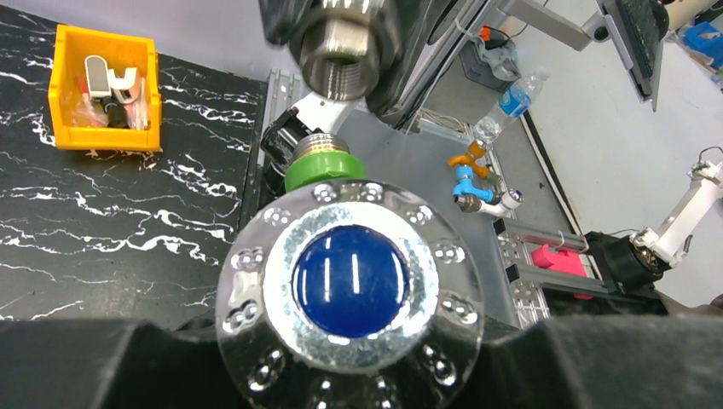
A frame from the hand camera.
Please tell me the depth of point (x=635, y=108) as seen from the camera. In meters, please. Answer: 2.034 meters
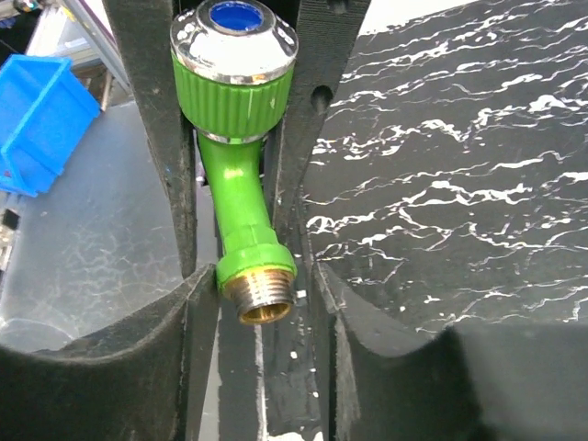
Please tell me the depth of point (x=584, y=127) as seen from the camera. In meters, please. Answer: 0.524 meters
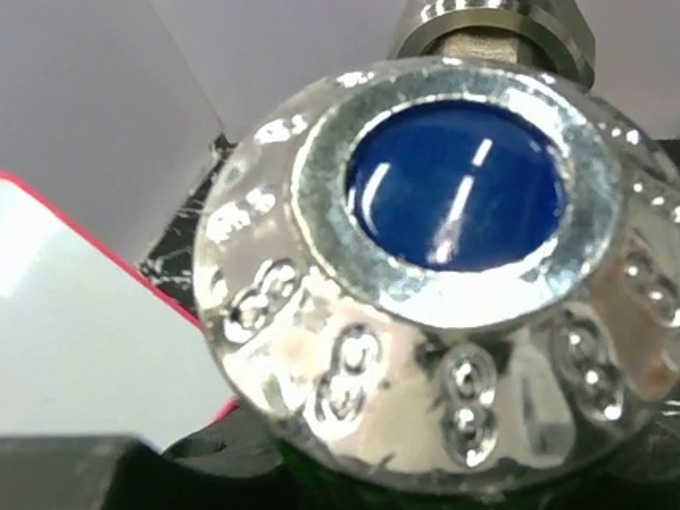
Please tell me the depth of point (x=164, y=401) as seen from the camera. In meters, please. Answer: 0.635 meters
